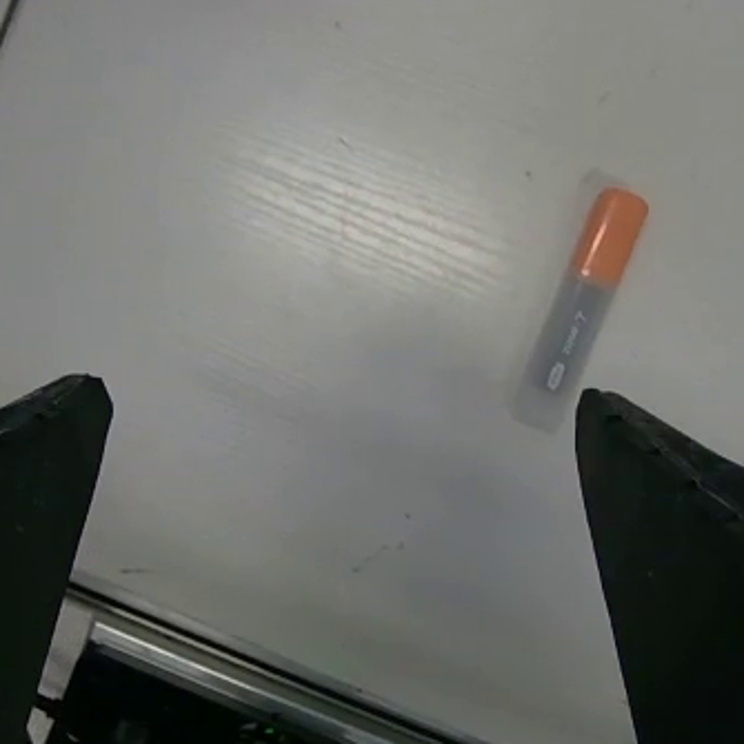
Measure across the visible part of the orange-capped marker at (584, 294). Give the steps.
Physical span ~ 11.8 cm
Endpoints: (532, 425), (626, 192)
Span in pixels = sqrt((626 - 532)**2 + (425 - 192)**2) = 251 px
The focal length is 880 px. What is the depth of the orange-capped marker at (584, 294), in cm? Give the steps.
Depth = focal length * physical span / span in pixels = 880 * 11.8 / 251 = 41.4 cm
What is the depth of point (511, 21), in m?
0.419
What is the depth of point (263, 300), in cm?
42.7
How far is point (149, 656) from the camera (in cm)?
42.3
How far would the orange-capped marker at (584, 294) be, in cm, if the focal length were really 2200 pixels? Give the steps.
Depth = focal length * physical span / span in pixels = 2200 * 11.8 / 251 = 103.4 cm
